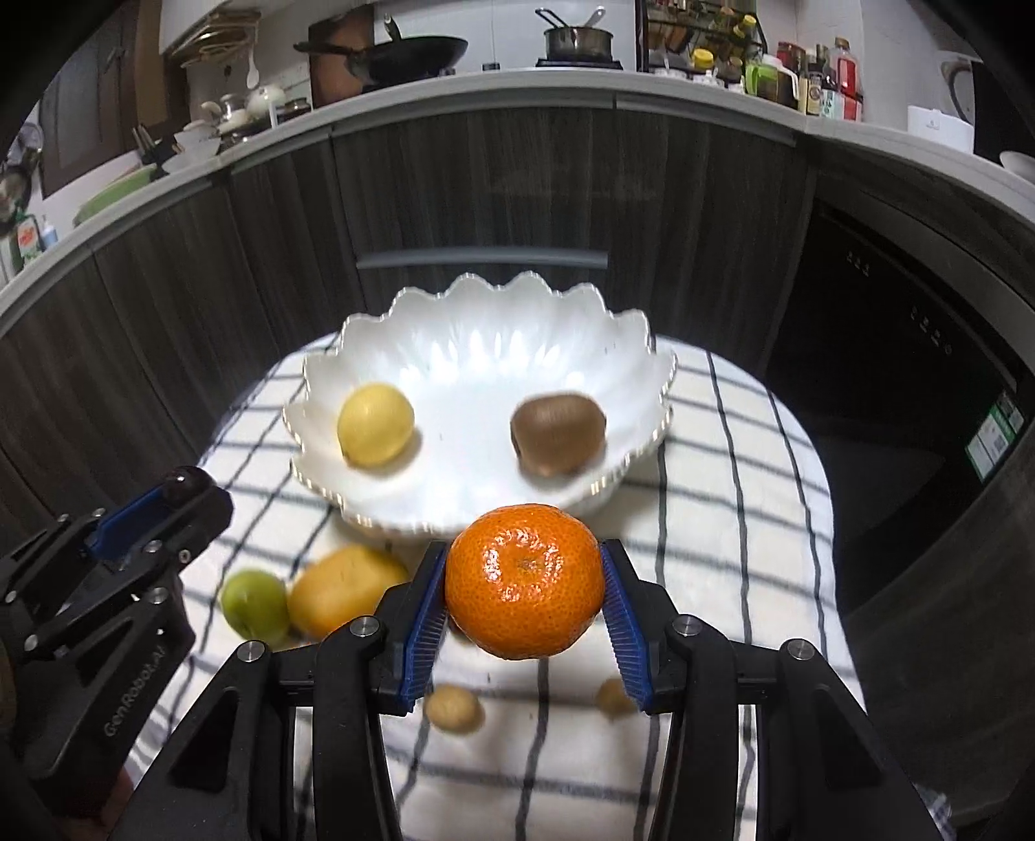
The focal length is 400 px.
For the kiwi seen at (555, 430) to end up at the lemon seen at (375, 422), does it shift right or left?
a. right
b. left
b
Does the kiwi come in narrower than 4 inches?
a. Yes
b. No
a
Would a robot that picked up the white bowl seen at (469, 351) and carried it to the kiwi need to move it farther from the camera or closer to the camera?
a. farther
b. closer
b
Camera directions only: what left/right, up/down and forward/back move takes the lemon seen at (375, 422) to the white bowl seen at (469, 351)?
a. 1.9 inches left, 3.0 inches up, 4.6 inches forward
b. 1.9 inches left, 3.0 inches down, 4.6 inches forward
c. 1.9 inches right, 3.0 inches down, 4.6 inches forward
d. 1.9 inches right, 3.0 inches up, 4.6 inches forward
d
